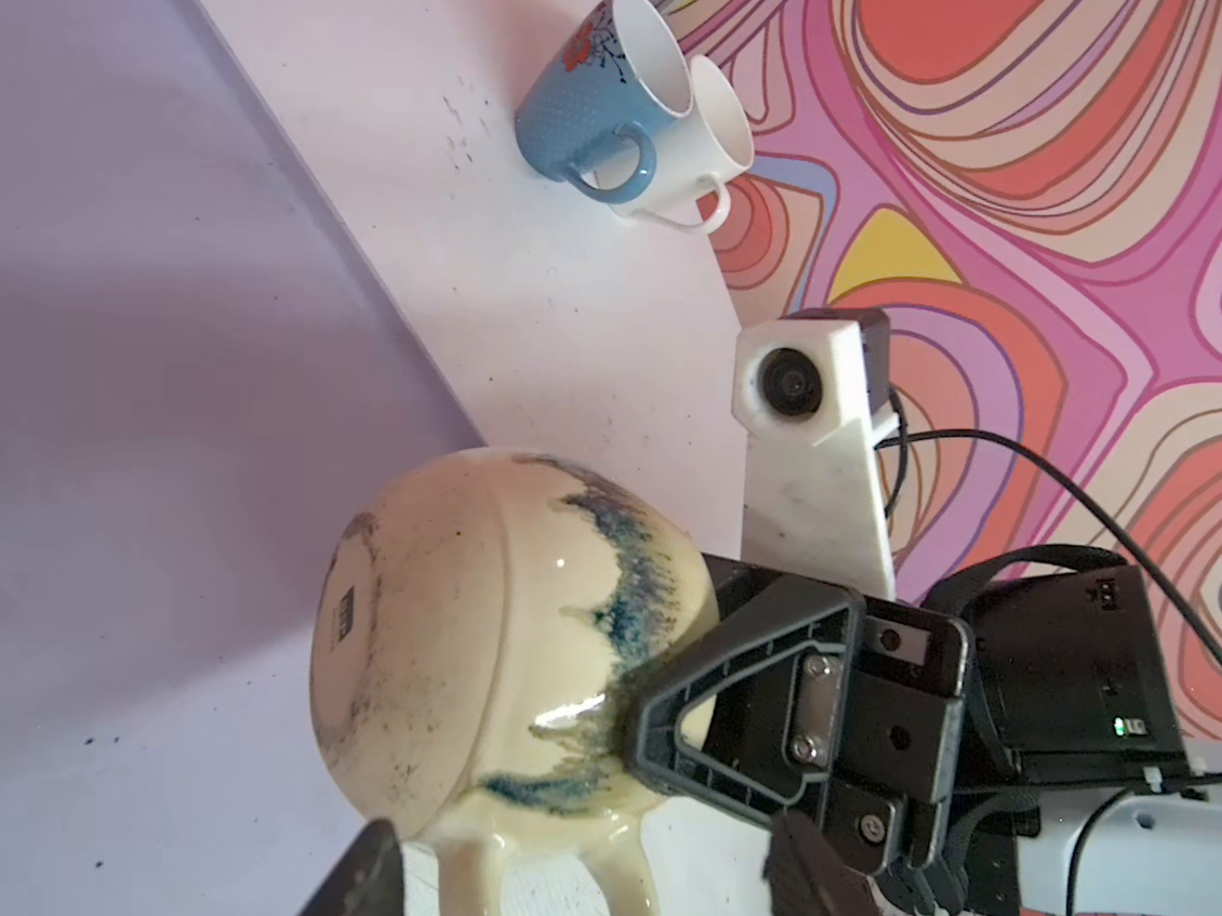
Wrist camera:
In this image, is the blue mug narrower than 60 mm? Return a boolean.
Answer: False
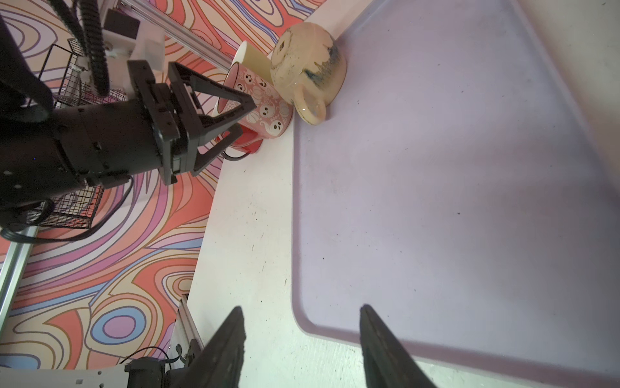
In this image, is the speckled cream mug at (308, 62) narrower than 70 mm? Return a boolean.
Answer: False
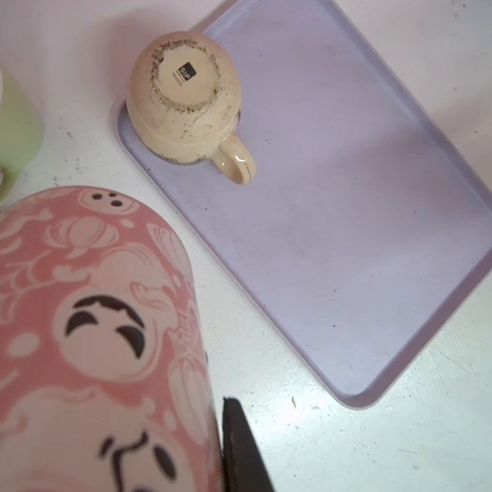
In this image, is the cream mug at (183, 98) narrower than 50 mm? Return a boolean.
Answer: False
